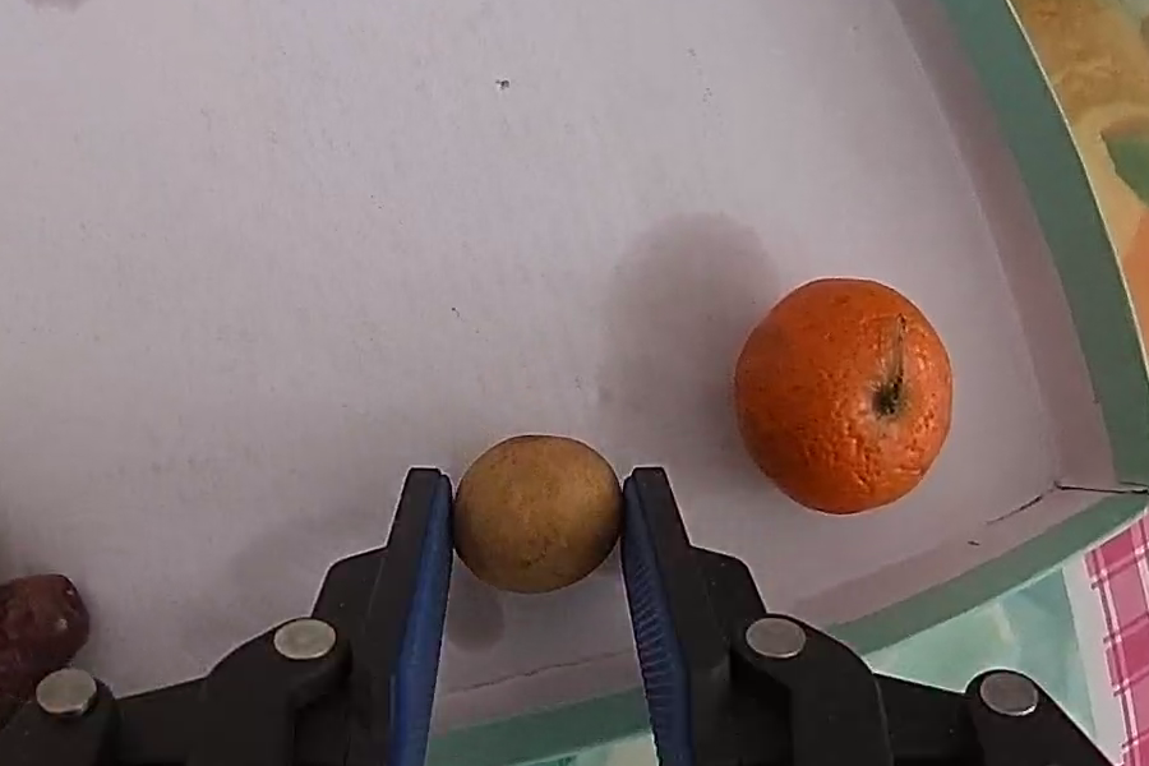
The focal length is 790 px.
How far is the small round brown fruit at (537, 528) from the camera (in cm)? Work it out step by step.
Real size ~ 2.4 cm
Opposite edges: (537, 435), (537, 591)
Size in the image = 591 - 435 = 156 px
Distance from the camera = focal length * real size / size in the image = 790 * 2.4 / 156 = 12.2 cm
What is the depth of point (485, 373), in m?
0.137
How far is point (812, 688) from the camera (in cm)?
6.7
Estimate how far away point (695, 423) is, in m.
0.133
